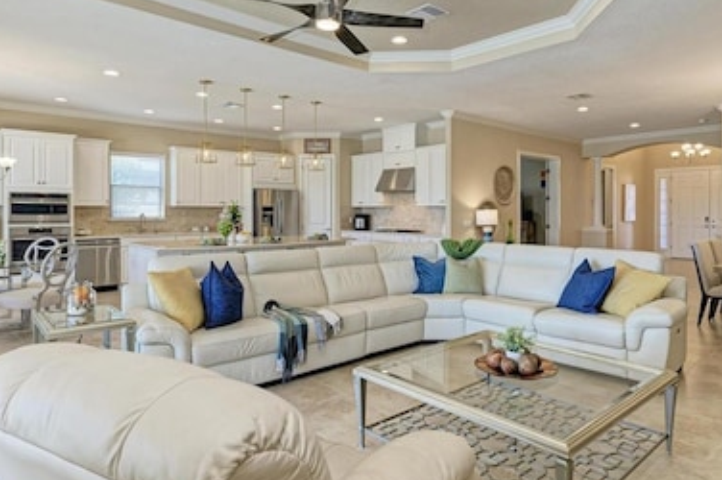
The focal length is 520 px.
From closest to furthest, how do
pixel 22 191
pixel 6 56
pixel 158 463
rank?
1. pixel 158 463
2. pixel 6 56
3. pixel 22 191

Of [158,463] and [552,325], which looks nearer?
[158,463]

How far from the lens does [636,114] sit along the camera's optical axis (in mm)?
7264

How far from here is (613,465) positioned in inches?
103

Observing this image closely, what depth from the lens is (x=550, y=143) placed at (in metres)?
9.31

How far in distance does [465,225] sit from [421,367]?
16.4 ft

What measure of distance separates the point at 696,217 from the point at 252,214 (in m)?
9.90

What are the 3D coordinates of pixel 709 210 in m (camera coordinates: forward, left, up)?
(11.38, -7.90, 0.70)

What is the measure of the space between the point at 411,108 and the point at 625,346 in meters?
4.45

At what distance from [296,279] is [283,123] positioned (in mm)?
4938

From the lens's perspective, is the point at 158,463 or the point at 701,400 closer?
the point at 158,463

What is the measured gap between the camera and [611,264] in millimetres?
4468

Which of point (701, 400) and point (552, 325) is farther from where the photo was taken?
point (552, 325)

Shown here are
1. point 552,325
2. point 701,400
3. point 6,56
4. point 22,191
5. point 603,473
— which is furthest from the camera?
point 22,191

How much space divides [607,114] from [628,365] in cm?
552

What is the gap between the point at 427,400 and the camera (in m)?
2.58

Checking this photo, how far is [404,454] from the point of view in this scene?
153cm

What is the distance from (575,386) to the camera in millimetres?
2776

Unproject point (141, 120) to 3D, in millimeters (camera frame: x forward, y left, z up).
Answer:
(8587, 3527, 1972)

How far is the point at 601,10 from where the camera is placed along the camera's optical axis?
11.8 ft

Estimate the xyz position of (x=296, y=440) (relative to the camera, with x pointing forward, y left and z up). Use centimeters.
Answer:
(90, 10, -33)

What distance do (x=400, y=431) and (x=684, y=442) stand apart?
158 centimetres

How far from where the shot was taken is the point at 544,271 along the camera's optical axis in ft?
16.0
